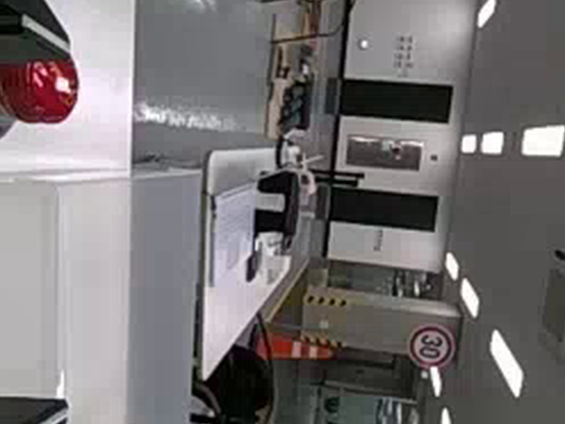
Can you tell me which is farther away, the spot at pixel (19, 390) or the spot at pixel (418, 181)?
spot at pixel (418, 181)

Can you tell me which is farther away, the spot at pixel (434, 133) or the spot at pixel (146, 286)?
spot at pixel (434, 133)

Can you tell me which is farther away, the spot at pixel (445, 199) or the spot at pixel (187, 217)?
spot at pixel (445, 199)

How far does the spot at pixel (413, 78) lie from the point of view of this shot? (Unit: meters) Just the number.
7.17

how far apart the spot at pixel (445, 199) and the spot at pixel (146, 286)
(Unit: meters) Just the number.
7.46

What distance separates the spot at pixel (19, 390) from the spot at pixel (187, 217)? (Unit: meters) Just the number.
0.27

